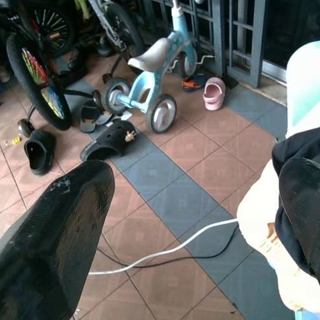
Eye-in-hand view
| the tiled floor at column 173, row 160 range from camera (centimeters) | 111.7 |
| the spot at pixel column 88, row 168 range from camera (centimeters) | 8.6 |
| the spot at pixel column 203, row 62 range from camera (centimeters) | 133.2 |
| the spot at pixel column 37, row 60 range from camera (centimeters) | 127.0 |
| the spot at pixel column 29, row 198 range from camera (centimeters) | 118.2 |
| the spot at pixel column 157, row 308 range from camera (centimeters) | 82.4 |
